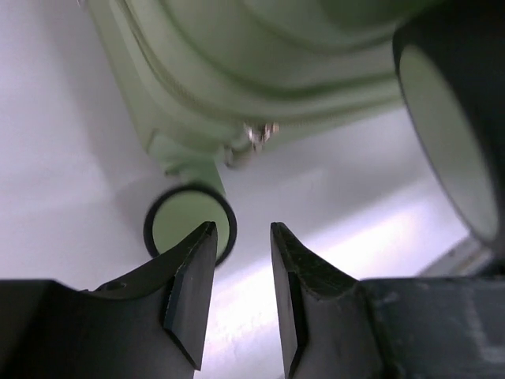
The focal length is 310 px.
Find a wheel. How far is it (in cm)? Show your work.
Position in the image: (188, 205)
Endpoints: (146, 216), (236, 228)
Size in pixels = √((236 − 146)² + (228 − 216)²) = 91 px
Actual size ≈ 6.0 cm
Depth = focal length × actual size ÷ size in pixels = 310 × 6.0 ÷ 91 = 20.4 cm
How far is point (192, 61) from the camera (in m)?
0.101
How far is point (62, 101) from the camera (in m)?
0.207
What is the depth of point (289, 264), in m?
0.091
